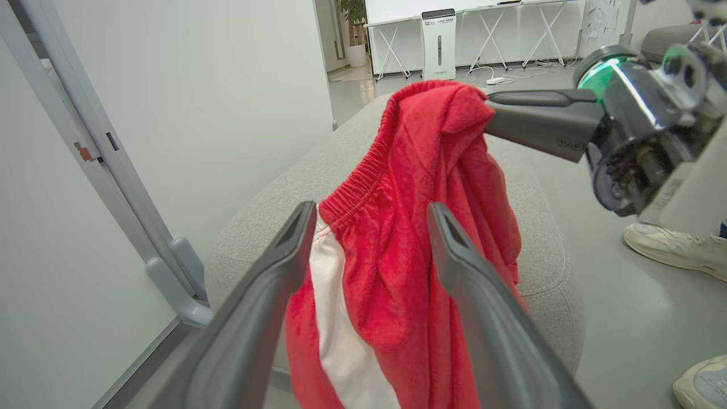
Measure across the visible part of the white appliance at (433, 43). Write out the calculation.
Actual size ≈ 32.9 cm
Edges: (422, 44), (455, 43)
Size in pixels = sqrt((455 - 422)^2 + (44 - 43)^2) = 33 px
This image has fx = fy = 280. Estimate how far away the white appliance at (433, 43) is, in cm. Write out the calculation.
Distance = focal length * actual size / size in pixels = 280 * 32.9 / 33 = 279.2 cm
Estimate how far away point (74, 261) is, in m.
0.458
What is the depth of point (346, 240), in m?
0.155
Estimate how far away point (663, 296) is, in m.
0.622
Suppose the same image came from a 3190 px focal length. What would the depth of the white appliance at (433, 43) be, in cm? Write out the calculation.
Distance = focal length * actual size / size in pixels = 3190 * 32.9 / 33 = 3180.3 cm
